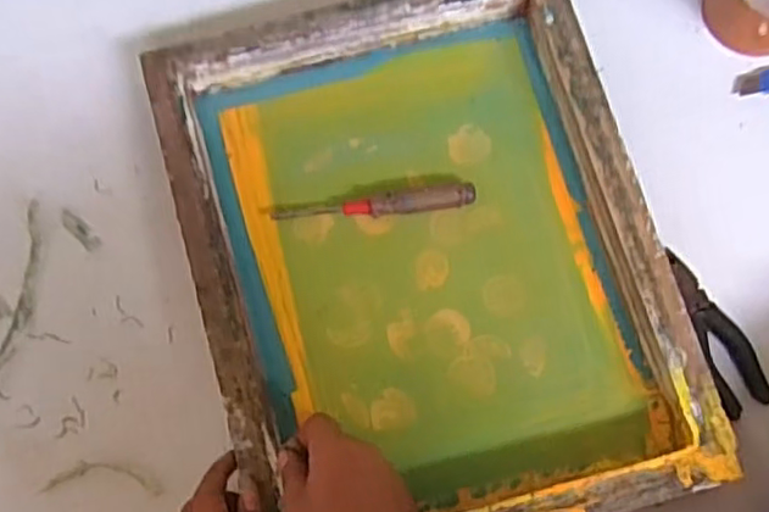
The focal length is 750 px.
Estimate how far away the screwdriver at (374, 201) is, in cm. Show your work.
Edges: (271, 217), (475, 191)
Actual span across the view ≈ 17.4 cm
Span in the image = √((475 − 271)² + (217 − 191)²) = 206 px
Depth = focal length × actual span ÷ span in the image = 750 × 17.4 ÷ 206 = 63.3 cm
